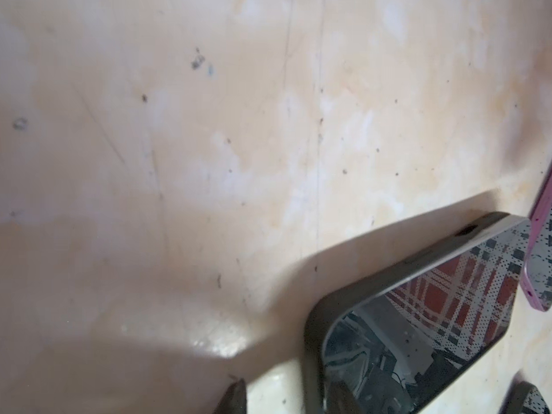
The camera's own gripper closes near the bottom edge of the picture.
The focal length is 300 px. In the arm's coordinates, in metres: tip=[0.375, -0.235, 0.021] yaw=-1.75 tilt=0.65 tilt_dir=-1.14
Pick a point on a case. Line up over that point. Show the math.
Case: pixel (312, 358)
Spot straight below the gripper: (265, 383)
Offset right in the image ≈ 0.015 m
Offset up in the image ≈ 0.008 m
Image right, in the arm's axes = (cos(yaw), sin(yaw)) = (cos(-1.75), sin(-1.75)) = (-0.178, -0.984)
Image up, in the arm's axes = (-sin(yaw), cos(yaw)) = (0.984, -0.178)
Move = offset right · image right + offset up · image up = 0.015 · (-0.178, -0.984) + 0.008 · (0.984, -0.178) = (0.005, -0.016) m
Target = tip + move = (0.375, -0.235) + (0.005, -0.016) = (0.380, -0.251) m
Distance to move = √(0.005² + (-0.016)²) = 0.017 m
Lined up already (within 0.02 m)? 0.017 < 0.02, so yes
